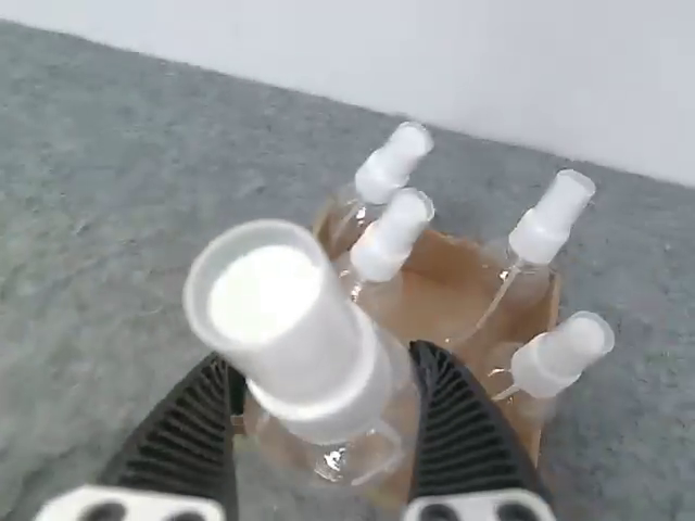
Camera-to-cardboard box seen at x=434, y=294 range? I need it in inches. The scene depth at the cardboard box seen at x=434, y=294 is 16.5 inches.
How far from the camera would you say the surface at x=637, y=395 is? I need it in inches. The image puts the surface at x=637, y=395 at a depth of 15.4 inches.
Which is closest to the camera between the surface at x=559, y=109 and the surface at x=185, y=199? Comparing the surface at x=559, y=109 and the surface at x=185, y=199, the smaller distance from the camera belongs to the surface at x=185, y=199.
Can you tell me which is farther away, the surface at x=89, y=448 or the surface at x=432, y=183? Depth comparison of the surface at x=89, y=448 and the surface at x=432, y=183: the farther is the surface at x=432, y=183.
i need the depth for the surface at x=527, y=126
I need it in inches. From the lens, the surface at x=527, y=126 is about 22.0 inches away.
Estimate, in the real 3D scene, the distance from the surface at x=645, y=225 to the cardboard box seen at x=434, y=294. I need it in inches. Measured point to point, the surface at x=645, y=225 and the cardboard box seen at x=434, y=294 are 9.8 inches apart.
What's the depth to the surface at x=645, y=225? I need it in inches. The scene depth at the surface at x=645, y=225 is 19.6 inches.
